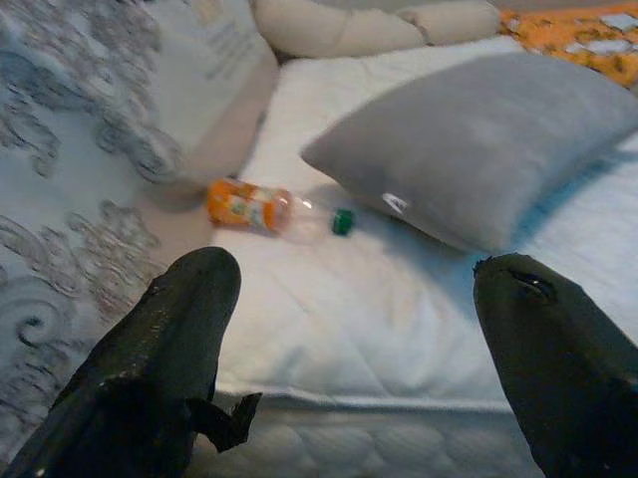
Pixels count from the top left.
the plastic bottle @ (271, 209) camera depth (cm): 48.1
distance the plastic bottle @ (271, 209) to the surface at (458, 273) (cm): 21.9
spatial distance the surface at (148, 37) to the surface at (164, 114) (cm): 10.8
